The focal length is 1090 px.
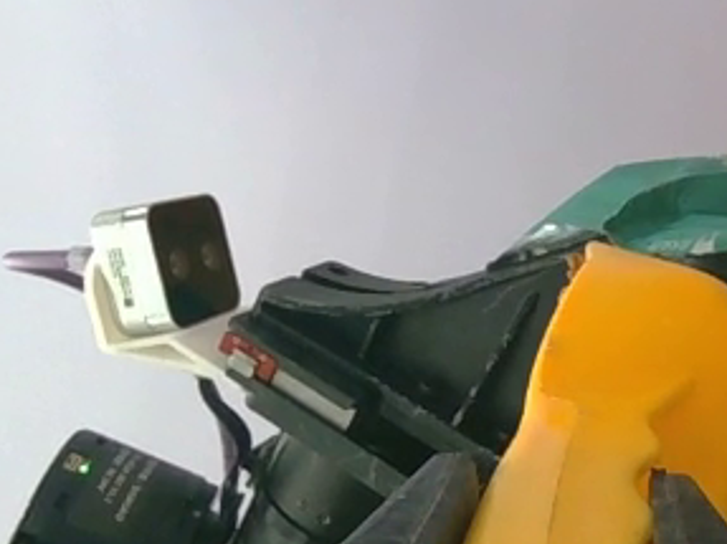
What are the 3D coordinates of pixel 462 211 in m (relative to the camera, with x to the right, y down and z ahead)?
(0.084, -0.050, 0.910)

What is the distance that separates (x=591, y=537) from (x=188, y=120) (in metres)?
0.881

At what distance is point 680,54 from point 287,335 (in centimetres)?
64.9

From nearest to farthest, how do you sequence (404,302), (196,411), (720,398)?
(720,398) < (404,302) < (196,411)

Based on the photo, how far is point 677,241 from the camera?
262 mm

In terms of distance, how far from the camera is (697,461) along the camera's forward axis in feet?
0.517

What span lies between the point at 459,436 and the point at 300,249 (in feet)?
1.976

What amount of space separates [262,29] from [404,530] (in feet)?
2.909

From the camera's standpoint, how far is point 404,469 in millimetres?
337

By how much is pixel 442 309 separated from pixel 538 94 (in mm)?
604

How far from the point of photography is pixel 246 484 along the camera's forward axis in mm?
403

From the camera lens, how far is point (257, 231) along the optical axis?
0.935 metres

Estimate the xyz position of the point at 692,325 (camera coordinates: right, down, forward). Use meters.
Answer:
(0.053, 0.008, 0.169)

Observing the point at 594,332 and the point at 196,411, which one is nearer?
the point at 594,332

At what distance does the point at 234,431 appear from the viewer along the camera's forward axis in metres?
0.399

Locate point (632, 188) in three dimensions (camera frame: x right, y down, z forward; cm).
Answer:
(7.3, -2.3, 28.9)

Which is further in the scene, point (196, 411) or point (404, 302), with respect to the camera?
point (196, 411)

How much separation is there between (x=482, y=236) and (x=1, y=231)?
39.1 centimetres

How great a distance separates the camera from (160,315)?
14.51 inches

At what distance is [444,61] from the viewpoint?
934 millimetres

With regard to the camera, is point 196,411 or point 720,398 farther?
point 196,411

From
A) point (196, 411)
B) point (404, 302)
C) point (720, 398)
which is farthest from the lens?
point (196, 411)

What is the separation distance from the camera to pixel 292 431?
0.348 meters
